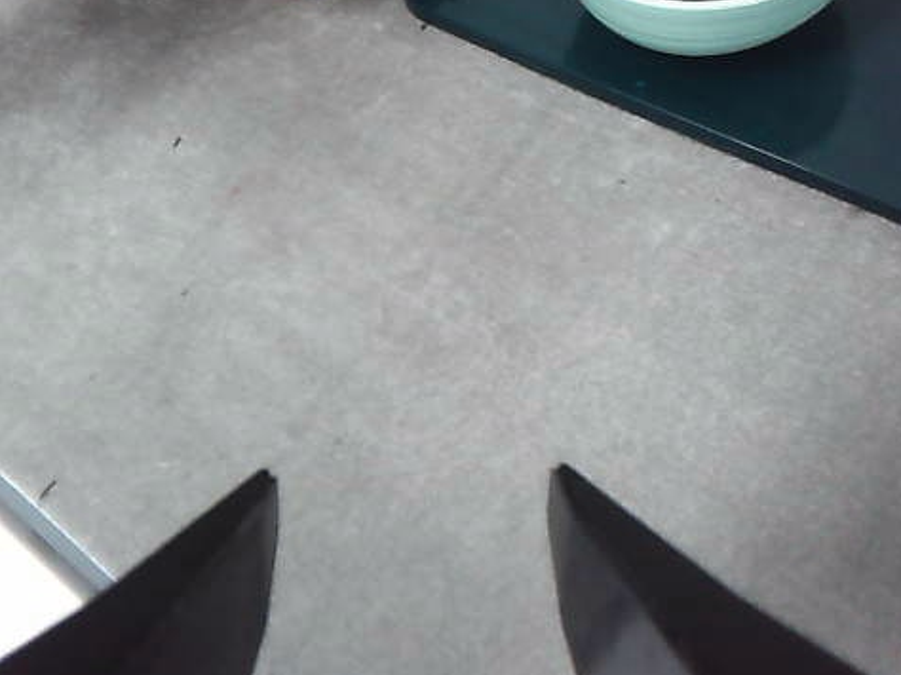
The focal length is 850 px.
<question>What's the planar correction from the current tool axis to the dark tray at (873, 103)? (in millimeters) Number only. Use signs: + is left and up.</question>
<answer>-165, 23</answer>
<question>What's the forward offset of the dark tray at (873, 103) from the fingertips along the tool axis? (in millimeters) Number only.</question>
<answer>205</answer>
